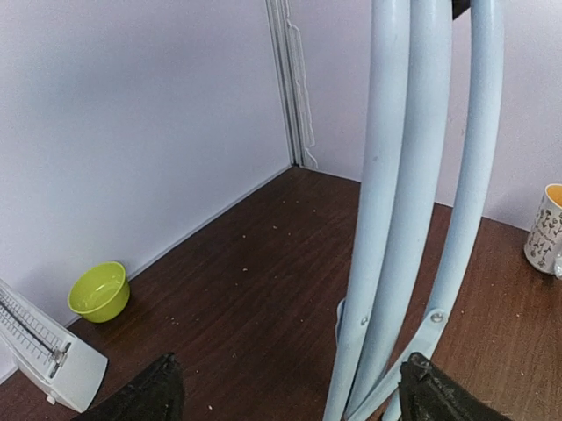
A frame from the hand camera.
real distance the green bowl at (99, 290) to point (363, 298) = 47.9 cm
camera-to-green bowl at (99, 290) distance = 42.8 cm
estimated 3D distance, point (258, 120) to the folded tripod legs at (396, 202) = 60.0 cm
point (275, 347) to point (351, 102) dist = 52.6 cm
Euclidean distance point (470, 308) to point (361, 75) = 49.0 cm
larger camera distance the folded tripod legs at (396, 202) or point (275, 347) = point (275, 347)
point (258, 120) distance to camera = 65.5 cm
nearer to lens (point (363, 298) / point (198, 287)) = point (363, 298)
